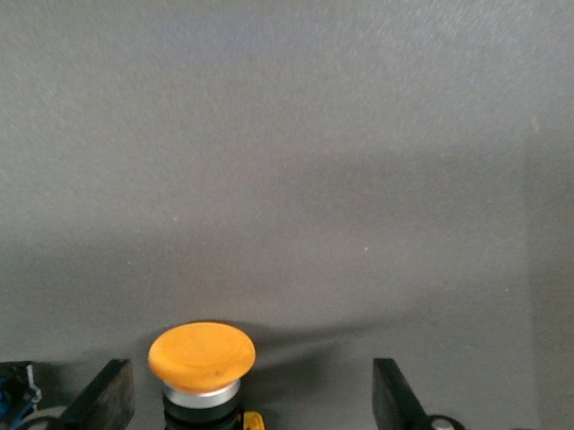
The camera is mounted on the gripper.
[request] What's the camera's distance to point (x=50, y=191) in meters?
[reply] 0.154 m
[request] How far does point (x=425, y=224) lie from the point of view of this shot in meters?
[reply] 0.171 m
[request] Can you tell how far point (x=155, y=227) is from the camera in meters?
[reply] 0.161 m
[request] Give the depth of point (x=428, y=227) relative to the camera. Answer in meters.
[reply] 0.172 m
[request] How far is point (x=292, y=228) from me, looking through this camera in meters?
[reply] 0.166 m
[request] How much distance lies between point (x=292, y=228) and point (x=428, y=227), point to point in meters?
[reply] 0.056 m
